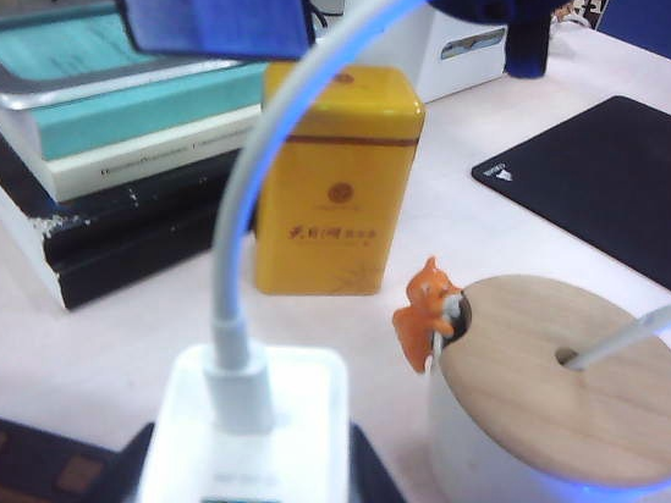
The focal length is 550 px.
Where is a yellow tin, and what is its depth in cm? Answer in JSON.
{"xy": [329, 203], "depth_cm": 31.1}
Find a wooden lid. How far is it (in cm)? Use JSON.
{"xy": [606, 424], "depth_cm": 20.2}
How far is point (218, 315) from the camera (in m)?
0.084
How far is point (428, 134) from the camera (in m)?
0.546
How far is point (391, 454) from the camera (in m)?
0.275
